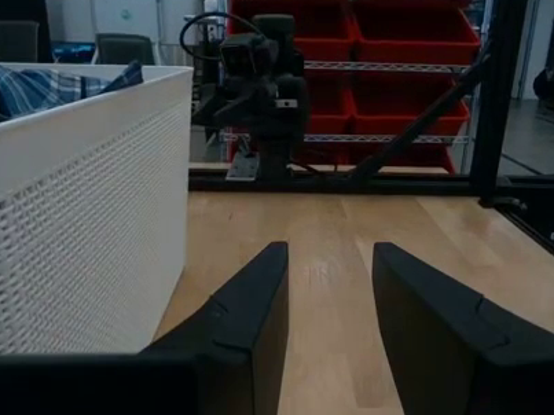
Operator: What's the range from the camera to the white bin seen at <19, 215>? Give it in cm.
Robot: 16.1 cm
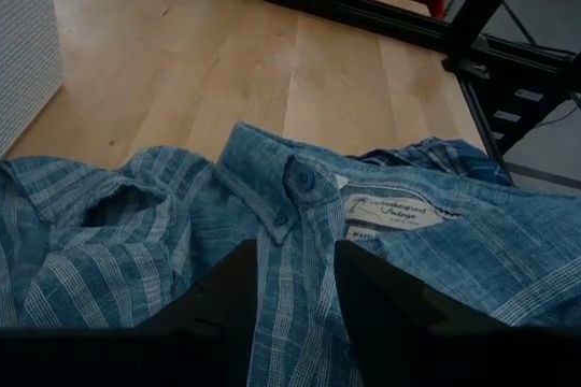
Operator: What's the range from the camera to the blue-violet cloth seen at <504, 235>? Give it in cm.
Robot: 14.7 cm
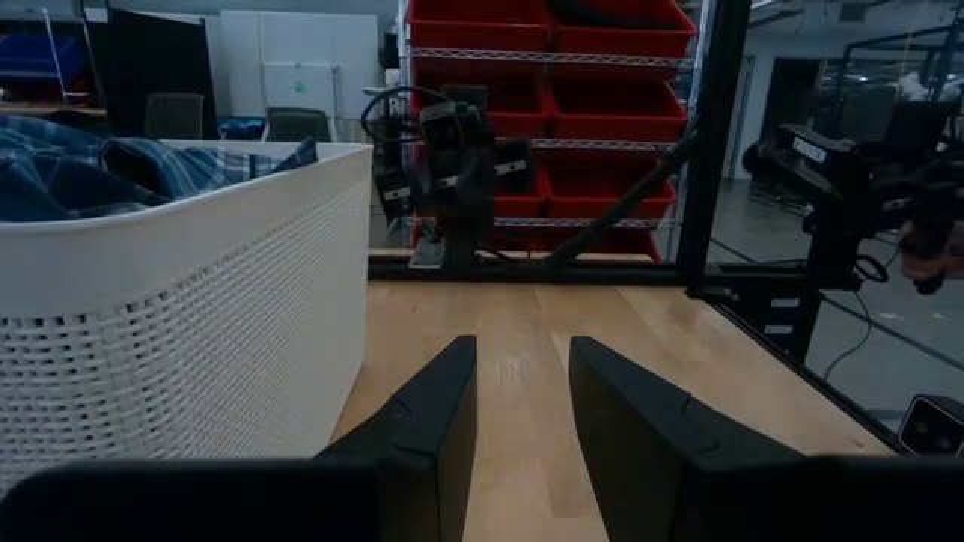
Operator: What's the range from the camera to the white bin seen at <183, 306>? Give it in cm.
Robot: 16.2 cm
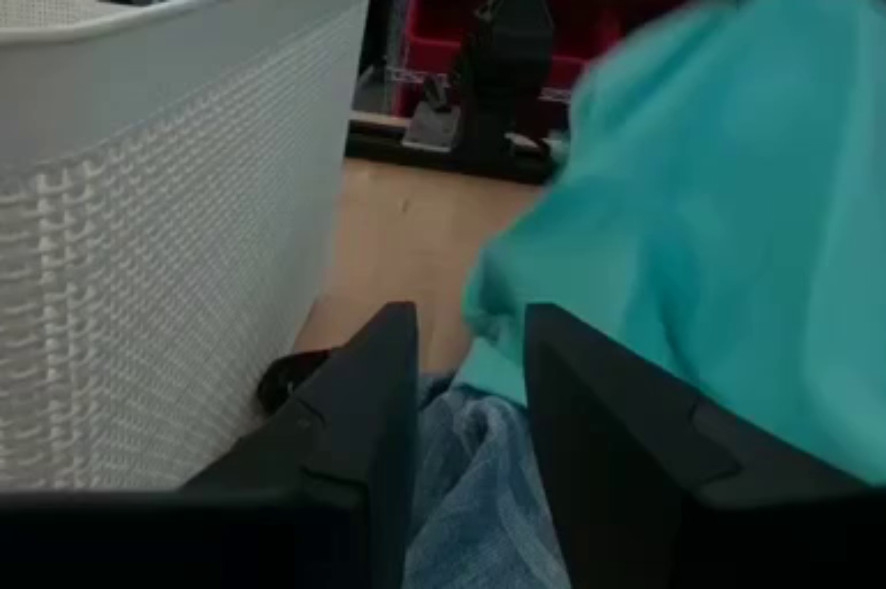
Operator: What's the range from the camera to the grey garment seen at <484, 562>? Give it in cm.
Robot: 26.3 cm
